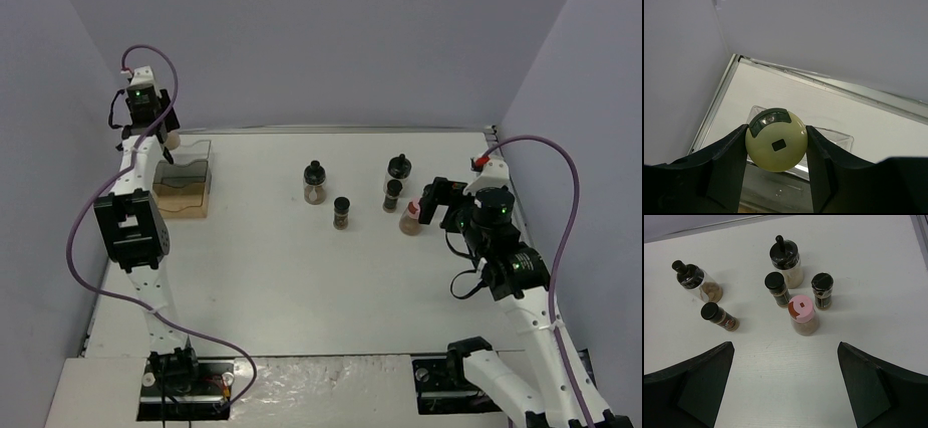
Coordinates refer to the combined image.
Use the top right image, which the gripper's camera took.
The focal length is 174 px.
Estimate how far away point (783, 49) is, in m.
0.330
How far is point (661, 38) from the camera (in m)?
0.200
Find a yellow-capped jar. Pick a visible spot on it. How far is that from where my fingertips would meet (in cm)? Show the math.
Where the fingertips would meet: at (777, 128), depth ~ 14.9 cm
Yellow-capped jar: at (775, 146), depth ~ 12.7 cm
Ahead = object depth - fingertip depth = 12.7 - 14.9 = -2.2 cm
Right of the fingertips ~ 0.0 cm
Down from the fingertips ~ 1.0 cm
Straight-line distance = sqrt(ahead**2 + right**2 + down**2) = sqrt((-2.2)**2 + 0.0**2 + 1.0**2) = 2.4 cm
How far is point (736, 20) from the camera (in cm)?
29.2
